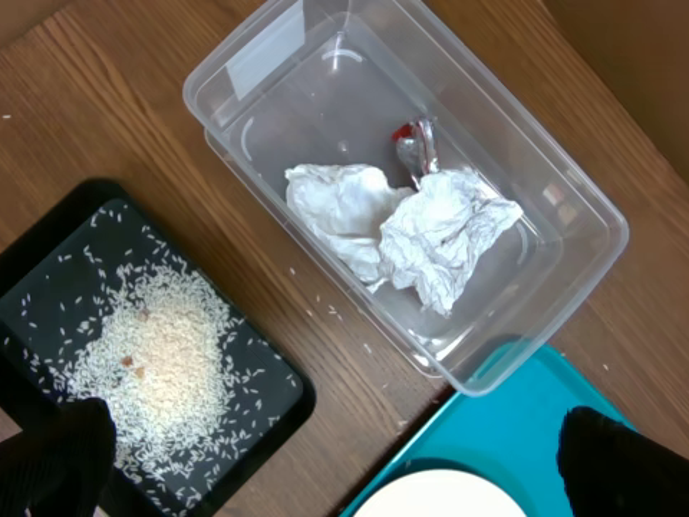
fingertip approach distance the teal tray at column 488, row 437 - 25 centimeters
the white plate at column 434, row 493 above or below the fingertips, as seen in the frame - below
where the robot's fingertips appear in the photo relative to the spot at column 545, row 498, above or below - above
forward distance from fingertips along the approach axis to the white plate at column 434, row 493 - 21 centimeters
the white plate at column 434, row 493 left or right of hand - right
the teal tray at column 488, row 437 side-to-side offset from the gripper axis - 14 centimeters right
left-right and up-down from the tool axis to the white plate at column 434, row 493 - 9 centimeters right, 30 centimeters down
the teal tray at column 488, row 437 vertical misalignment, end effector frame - 27 centimeters down
